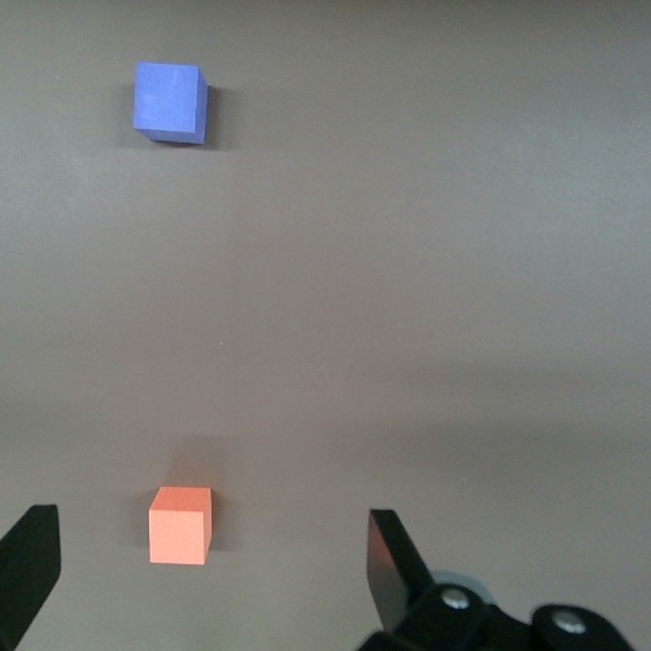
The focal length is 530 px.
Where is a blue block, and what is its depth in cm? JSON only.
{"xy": [170, 88], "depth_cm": 48.9}
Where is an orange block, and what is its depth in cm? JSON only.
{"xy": [182, 521], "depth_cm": 56.7}
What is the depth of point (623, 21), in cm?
51.6
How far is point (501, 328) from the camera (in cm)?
57.0
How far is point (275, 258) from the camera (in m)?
0.571
